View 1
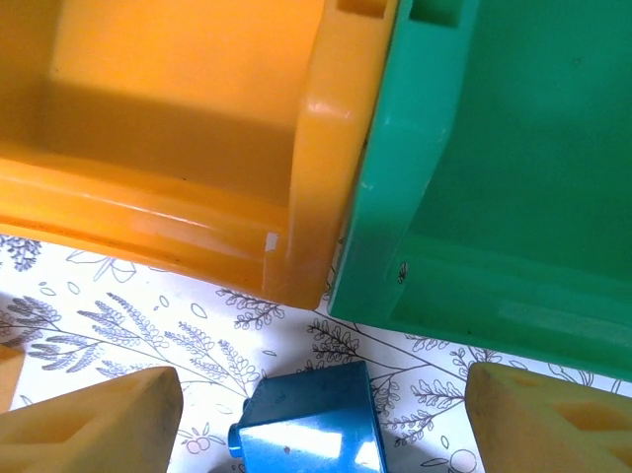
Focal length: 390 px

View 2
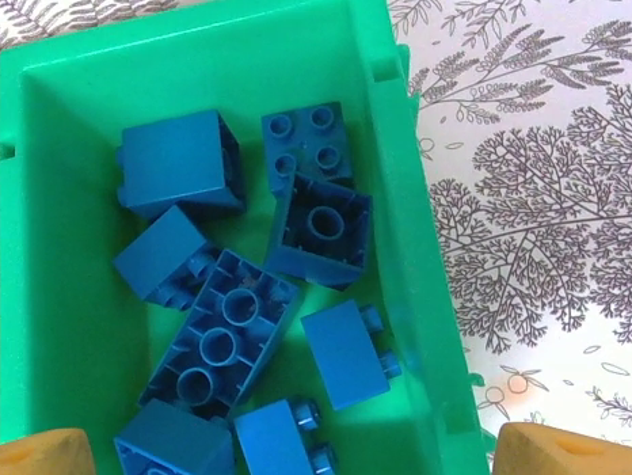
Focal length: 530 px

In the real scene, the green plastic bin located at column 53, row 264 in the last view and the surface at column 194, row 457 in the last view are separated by 71 millimeters, point to point.
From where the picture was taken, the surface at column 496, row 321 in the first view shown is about 91 millimeters away.
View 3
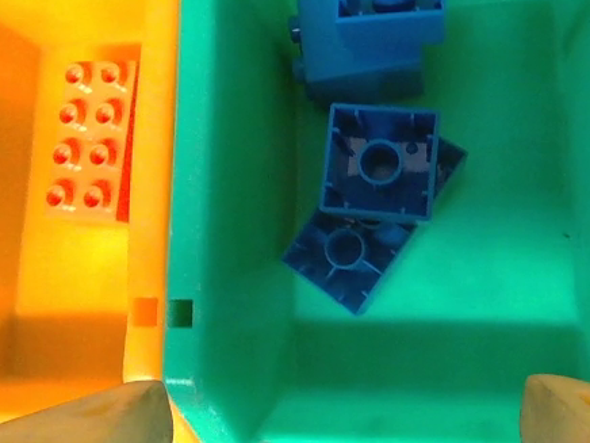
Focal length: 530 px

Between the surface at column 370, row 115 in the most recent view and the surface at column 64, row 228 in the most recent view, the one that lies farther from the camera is the surface at column 64, row 228 in the most recent view.
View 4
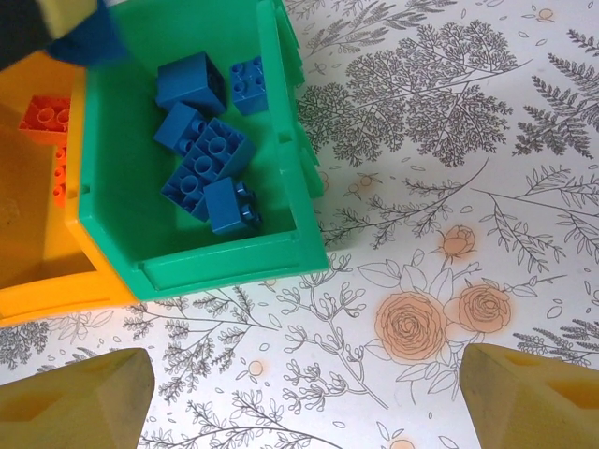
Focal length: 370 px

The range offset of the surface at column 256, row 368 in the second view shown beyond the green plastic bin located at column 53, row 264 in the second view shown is 28 millimeters.
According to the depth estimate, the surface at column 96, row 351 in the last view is 259 millimeters from the camera.
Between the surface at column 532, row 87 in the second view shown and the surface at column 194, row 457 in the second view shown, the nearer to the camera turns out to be the surface at column 194, row 457 in the second view shown.
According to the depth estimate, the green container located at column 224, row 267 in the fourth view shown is 207 millimeters from the camera.
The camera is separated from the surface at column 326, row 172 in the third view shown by 151 millimeters.
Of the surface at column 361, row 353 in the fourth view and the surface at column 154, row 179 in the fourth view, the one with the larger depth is the surface at column 154, row 179 in the fourth view.
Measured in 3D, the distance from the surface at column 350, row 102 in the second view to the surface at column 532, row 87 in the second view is 77 millimeters.
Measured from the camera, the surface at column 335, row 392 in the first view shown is 115 millimeters away.
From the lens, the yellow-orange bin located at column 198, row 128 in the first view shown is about 129 millimeters away.
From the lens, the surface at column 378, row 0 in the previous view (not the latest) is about 150 millimeters away.
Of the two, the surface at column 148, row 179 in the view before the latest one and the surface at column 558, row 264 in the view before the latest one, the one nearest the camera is the surface at column 148, row 179 in the view before the latest one.
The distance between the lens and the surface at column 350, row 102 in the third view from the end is 196 millimeters.
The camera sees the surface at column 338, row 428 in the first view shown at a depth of 106 millimeters.
